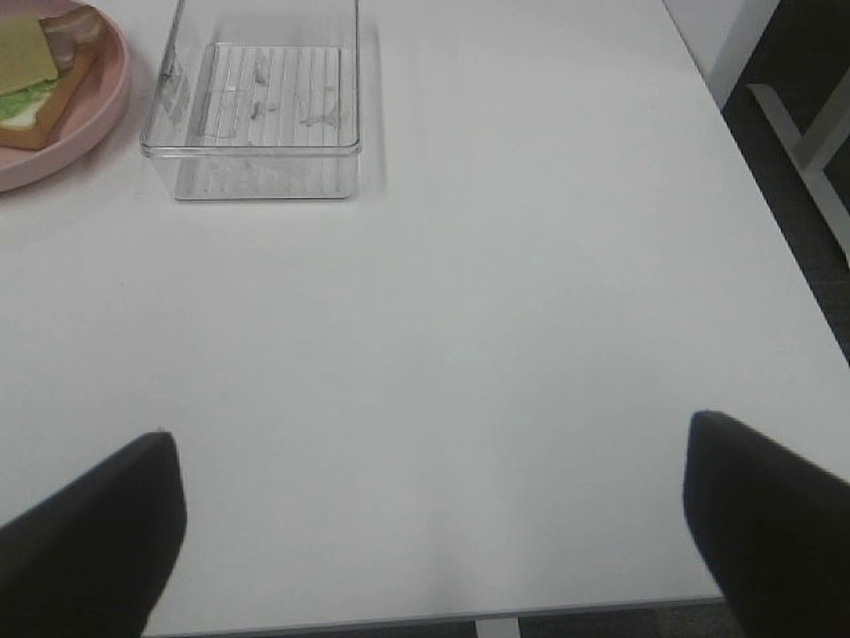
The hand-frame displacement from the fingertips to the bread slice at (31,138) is 9.9 inches to the left, 0.4 inches up and 14.0 inches forward.
